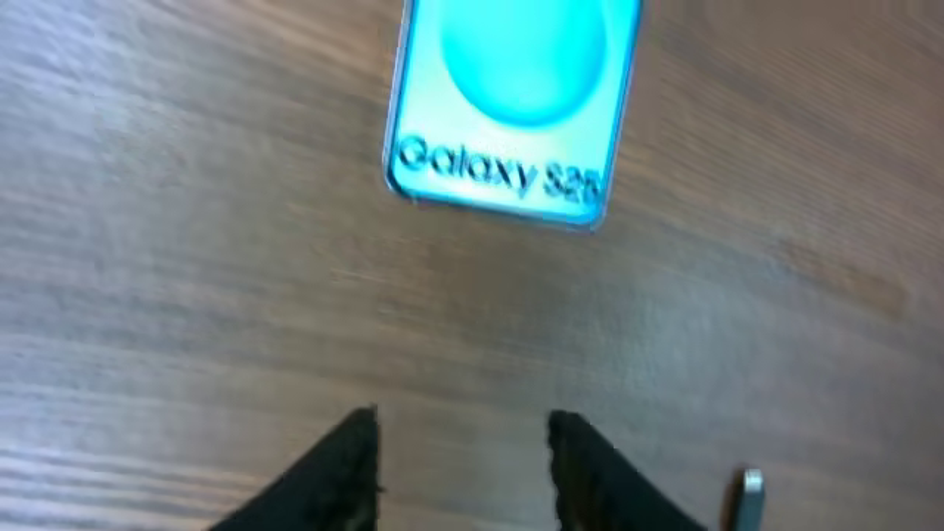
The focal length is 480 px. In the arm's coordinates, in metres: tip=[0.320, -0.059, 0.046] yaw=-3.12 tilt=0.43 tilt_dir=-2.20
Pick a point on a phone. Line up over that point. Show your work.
Phone: at (516, 103)
Spot straight below the gripper: (420, 351)
Gap right in the picture: about 0.028 m
Gap up in the picture: about 0.075 m
Picture right, in the arm's axes = (cos(yaw), sin(yaw)) = (cos(-3.12), sin(-3.12)) = (-1.000, -0.022)
Picture up, in the arm's axes = (-sin(yaw), cos(yaw)) = (0.022, -1.000)
Move = gap right * picture right + gap up * picture up = 0.028 * (-1.000, -0.022) + 0.075 * (0.022, -1.000) = (-0.026, -0.076) m
New position = tip + move = (0.320, -0.059) + (-0.026, -0.076) = (0.294, -0.135) m
Distance to move = sqrt((-0.026)^2 + (-0.076)^2) = 0.080 m
Lined up before the move (within 0.02 m)? 0.080 >= 0.02, so no
